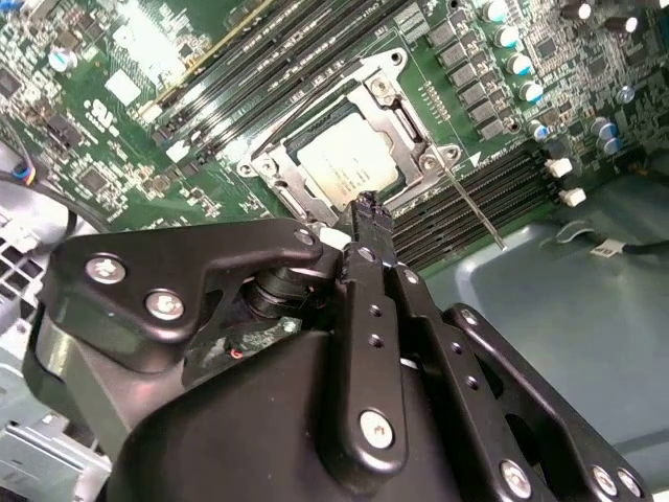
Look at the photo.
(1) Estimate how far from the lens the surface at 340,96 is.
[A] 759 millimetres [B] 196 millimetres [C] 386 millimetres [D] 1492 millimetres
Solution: [B] 196 millimetres
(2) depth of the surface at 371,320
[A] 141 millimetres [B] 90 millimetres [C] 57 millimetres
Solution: [B] 90 millimetres
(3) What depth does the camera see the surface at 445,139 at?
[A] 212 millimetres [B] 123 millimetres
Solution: [A] 212 millimetres
